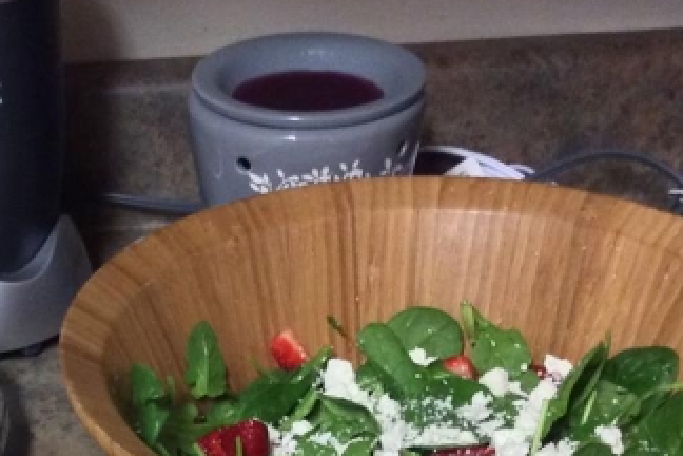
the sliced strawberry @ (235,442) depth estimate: 834 mm.
